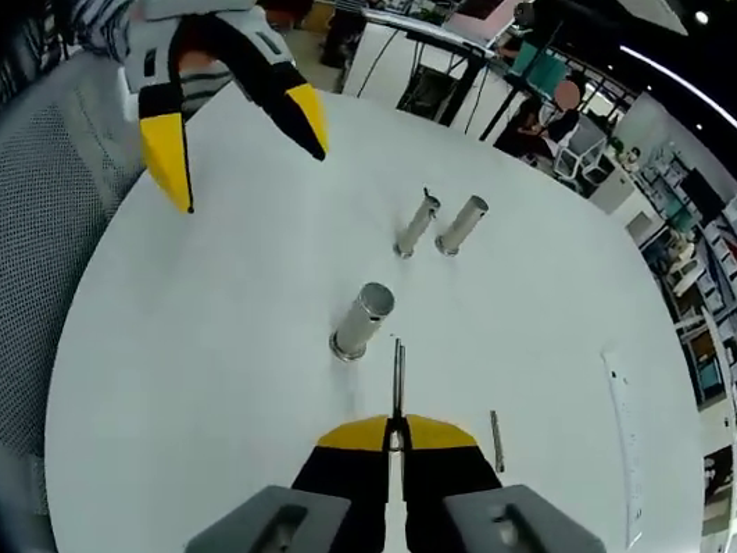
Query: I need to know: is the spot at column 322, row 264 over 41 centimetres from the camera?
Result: no
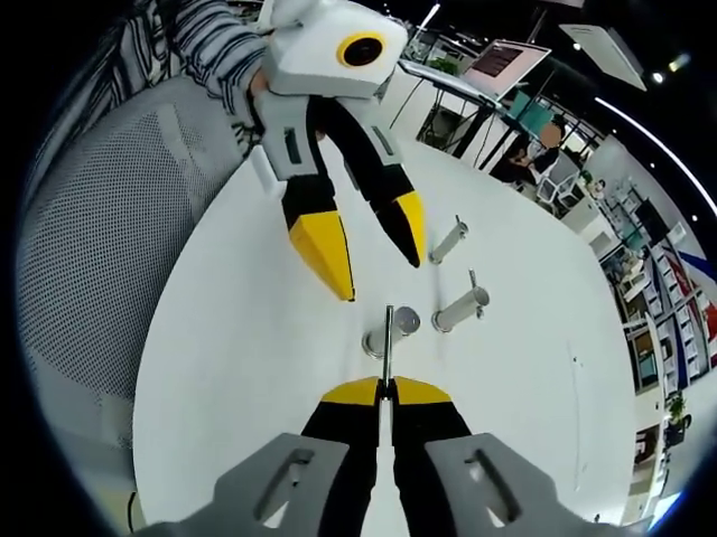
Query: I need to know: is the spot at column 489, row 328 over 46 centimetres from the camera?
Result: no
